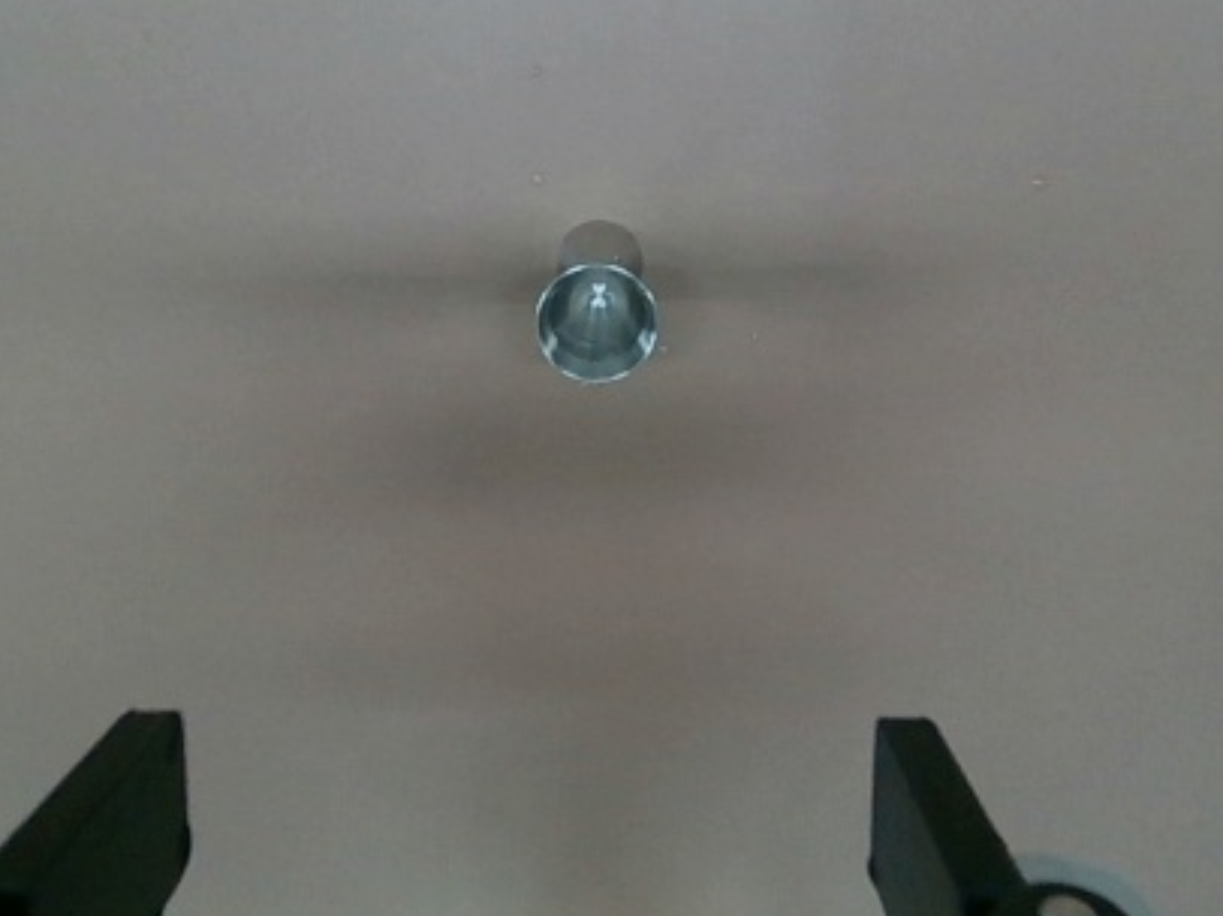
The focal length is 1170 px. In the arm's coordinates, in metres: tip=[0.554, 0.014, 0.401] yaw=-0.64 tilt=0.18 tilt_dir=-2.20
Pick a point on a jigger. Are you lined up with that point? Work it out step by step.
Jigger: pixel (600, 317)
Spot straight below the gripper: (584, 197)
Gap right in the picture ≈ 0.007 m
Gap up in the picture ≈ -0.031 m
Picture right, in the arm's axes = (cos(yaw), sin(yaw)) = (cos(-0.64), sin(-0.64)) = (0.802, -0.597)
Picture up, in the arm's axes = (-sin(yaw), cos(yaw)) = (0.597, 0.802)
Move = gap right · picture right + gap up · picture up = 0.007 · (0.802, -0.597) + (-0.031) · (0.597, 0.802) = (-0.013, -0.029) m
New position = tip + move = (0.554, 0.014) + (-0.013, -0.029) = (0.541, -0.015) m
Length of the move = √((-0.013)² + (-0.029)²) = 0.032 m
Lined up (within 0.02 m)? 0.032 ≥ 0.02, so no
